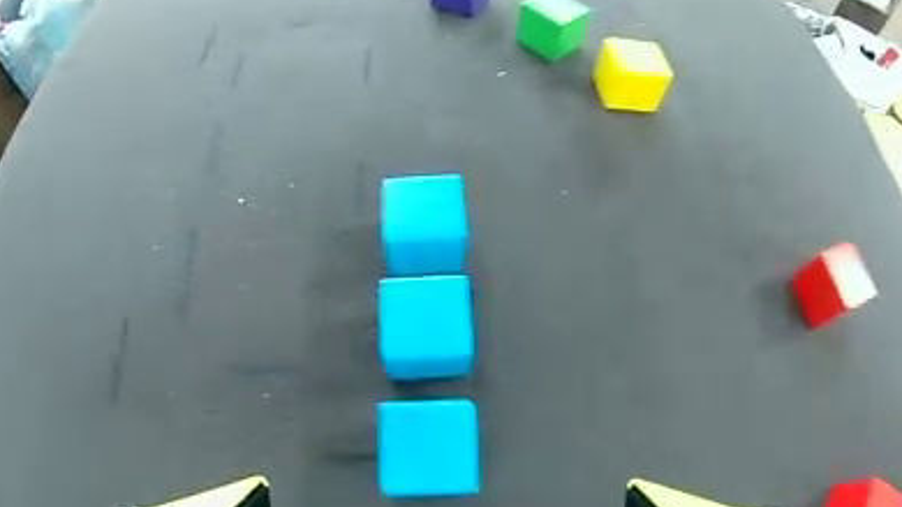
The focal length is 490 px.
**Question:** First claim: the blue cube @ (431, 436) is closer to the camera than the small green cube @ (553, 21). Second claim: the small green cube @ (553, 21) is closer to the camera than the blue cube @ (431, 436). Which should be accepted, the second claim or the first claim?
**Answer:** the first claim

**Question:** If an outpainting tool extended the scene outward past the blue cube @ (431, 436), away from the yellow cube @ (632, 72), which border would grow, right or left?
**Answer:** left

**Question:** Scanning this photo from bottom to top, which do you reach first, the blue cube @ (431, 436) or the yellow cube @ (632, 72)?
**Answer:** the blue cube

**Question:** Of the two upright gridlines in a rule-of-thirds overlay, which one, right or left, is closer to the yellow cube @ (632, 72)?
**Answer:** right

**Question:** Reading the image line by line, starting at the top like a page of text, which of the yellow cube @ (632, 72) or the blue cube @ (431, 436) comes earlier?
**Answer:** the yellow cube

